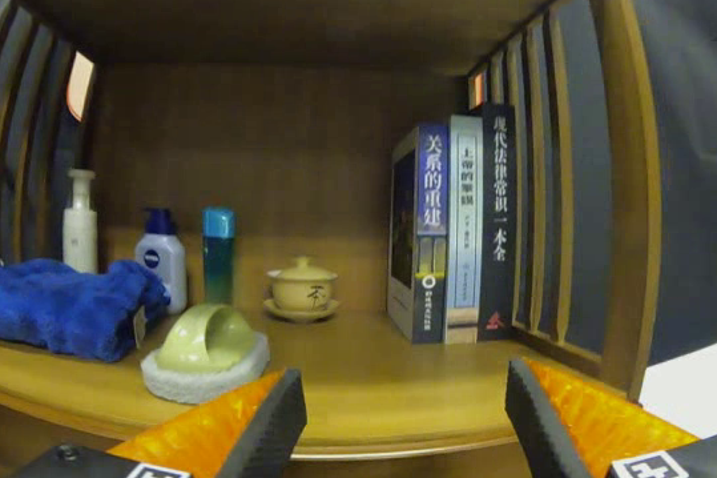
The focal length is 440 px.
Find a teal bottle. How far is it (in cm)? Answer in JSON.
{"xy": [218, 253], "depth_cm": 47.3}
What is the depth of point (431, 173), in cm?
42.7
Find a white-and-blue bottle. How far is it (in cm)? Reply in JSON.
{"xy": [161, 253], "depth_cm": 45.8}
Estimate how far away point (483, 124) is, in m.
0.438
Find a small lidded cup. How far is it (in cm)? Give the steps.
Position in the image: (302, 288)
Endpoints: (266, 290), (333, 290)
Size in pixels = 333 − 266 = 67 px
Real size ≈ 7.9 cm
Depth = focal length × real size / size in pixels = 440 × 7.9 / 67 = 51.9 cm
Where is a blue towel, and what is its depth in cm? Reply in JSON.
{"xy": [51, 306], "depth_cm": 24.1}
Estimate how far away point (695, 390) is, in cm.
47.6
